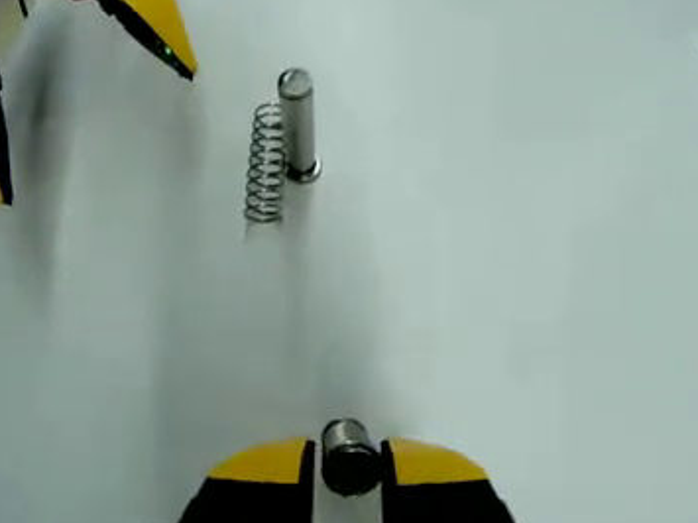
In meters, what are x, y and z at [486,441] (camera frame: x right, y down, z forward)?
(0.055, 0.072, 0.148)

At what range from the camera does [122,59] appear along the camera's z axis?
0.630ft

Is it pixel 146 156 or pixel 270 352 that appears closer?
pixel 270 352

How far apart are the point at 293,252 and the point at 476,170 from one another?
9.1 centimetres

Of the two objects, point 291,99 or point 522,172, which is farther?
point 522,172

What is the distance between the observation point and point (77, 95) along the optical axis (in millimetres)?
184

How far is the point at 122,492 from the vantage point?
13.3cm

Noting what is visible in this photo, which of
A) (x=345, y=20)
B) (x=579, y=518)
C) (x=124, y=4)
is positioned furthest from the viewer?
(x=345, y=20)

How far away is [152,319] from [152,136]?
0.088 metres

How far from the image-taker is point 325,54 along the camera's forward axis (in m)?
0.197

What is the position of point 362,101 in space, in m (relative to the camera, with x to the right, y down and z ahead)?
(0.007, -0.077, 0.189)

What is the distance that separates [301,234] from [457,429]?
10.0 centimetres

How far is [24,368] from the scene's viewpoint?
0.143 m

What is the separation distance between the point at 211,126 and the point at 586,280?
19.0 centimetres

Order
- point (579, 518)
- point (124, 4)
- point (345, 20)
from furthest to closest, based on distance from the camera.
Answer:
point (345, 20)
point (579, 518)
point (124, 4)

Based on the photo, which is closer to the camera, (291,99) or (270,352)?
(291,99)

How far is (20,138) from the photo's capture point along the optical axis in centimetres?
17.5

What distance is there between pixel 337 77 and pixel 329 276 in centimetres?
10.1

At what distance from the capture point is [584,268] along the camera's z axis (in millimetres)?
171

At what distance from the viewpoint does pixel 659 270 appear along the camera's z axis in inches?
6.85

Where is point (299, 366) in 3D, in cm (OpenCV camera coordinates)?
(-1.9, 4.0, 15.3)

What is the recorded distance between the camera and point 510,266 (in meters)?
0.169

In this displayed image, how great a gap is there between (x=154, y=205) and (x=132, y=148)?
0.036 metres
